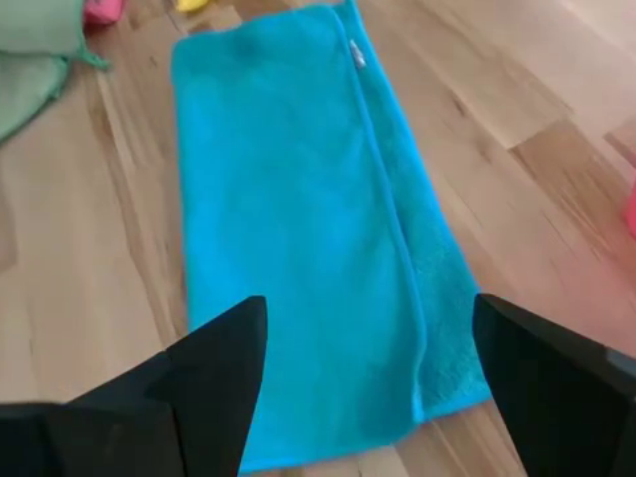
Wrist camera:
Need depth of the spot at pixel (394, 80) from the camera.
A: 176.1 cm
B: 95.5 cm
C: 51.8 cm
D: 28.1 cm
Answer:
D
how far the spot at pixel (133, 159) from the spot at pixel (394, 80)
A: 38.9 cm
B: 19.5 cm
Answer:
B
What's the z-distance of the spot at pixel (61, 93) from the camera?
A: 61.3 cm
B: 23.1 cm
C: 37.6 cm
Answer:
C
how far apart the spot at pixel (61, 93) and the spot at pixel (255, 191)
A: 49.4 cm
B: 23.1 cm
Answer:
B
